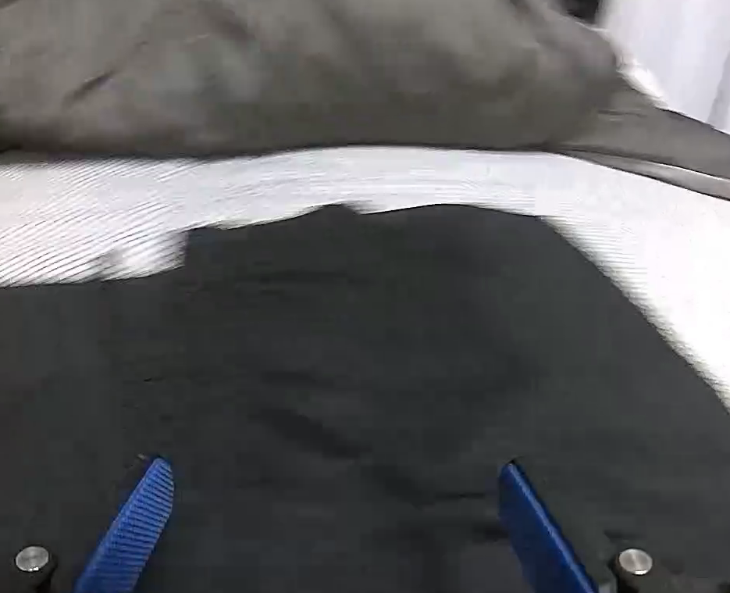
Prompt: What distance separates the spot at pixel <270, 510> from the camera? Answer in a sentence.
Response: The distance from the camera to the spot at pixel <270, 510> comes out to 176 mm.

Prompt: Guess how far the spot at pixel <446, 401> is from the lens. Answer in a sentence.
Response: The scene depth at the spot at pixel <446, 401> is 232 mm.

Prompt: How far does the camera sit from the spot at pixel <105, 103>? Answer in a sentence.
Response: The distance between the lens and the spot at pixel <105, 103> is 435 mm.

